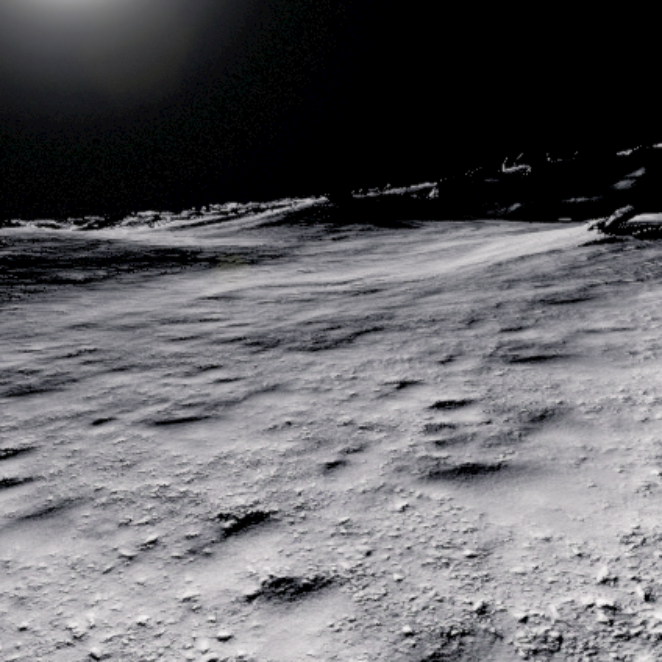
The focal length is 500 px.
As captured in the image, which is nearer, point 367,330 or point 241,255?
point 367,330

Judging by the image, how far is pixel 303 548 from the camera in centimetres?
405

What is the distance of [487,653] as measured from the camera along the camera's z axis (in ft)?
9.68

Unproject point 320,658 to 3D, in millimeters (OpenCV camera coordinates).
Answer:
(-72, 2013, 2939)

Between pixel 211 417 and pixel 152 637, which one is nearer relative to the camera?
pixel 152 637

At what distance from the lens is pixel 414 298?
14983mm

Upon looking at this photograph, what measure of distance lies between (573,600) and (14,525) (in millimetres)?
4974

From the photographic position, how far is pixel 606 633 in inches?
121

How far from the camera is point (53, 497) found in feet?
16.9

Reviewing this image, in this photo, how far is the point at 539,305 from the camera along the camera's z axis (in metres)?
12.1

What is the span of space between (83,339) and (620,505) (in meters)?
12.7

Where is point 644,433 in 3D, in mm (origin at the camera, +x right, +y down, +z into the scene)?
(3342, 1138, 5783)

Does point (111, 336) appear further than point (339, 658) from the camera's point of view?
Yes

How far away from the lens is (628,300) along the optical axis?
457 inches

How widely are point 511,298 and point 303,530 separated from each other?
10216 mm

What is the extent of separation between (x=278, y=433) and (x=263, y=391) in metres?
1.86

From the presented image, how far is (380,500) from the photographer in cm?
475

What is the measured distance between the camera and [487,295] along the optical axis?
13.9 metres

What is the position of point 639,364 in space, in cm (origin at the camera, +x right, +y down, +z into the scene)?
(451, 54, 799)

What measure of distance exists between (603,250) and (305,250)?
53.0 feet

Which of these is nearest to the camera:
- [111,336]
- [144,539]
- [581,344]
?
[144,539]

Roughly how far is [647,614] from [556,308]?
30.4ft

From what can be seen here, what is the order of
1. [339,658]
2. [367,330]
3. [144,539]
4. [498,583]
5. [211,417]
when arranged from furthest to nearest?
[367,330]
[211,417]
[144,539]
[498,583]
[339,658]
